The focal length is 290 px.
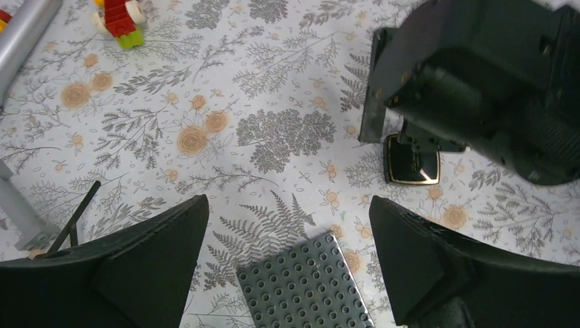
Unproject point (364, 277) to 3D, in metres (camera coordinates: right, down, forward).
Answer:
(0.088, 0.133, 0.355)

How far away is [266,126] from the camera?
0.396 m

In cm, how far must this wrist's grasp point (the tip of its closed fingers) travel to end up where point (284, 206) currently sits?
22.7

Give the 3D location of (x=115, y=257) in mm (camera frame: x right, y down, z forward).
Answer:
(-45, 23, 74)

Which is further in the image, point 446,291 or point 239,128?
point 239,128

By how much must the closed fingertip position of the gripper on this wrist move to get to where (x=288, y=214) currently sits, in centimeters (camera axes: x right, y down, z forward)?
(-0.2, 4.1, 22.3)

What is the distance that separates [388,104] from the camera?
151 millimetres

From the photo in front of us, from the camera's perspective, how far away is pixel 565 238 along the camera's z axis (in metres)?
0.362

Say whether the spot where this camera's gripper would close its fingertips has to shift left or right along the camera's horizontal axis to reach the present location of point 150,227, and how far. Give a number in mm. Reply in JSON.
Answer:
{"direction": "left", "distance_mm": 45}

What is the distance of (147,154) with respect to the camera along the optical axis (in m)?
0.389

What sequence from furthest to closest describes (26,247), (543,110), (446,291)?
1. (26,247)
2. (543,110)
3. (446,291)

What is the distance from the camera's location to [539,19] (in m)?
0.119

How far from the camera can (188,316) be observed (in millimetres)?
348

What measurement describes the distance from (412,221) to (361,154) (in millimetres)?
289

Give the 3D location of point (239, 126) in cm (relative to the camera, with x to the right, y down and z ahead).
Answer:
(-7.0, -5.5, 39.6)

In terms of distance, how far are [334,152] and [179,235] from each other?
294mm

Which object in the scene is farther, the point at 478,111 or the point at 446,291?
the point at 478,111

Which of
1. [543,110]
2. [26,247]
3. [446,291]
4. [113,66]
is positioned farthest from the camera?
[113,66]

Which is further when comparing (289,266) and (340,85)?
(340,85)

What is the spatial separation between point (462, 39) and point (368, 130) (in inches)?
6.44

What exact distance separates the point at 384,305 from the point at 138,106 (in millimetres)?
410

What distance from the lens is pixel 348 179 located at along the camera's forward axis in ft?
1.248

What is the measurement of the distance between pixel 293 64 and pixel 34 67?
372 mm

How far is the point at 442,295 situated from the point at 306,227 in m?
0.294

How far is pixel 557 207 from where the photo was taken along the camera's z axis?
14.58 inches

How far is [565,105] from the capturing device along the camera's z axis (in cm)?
11.7

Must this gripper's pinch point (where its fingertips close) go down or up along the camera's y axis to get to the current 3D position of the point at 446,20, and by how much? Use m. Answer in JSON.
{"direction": "up", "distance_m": 0.077}
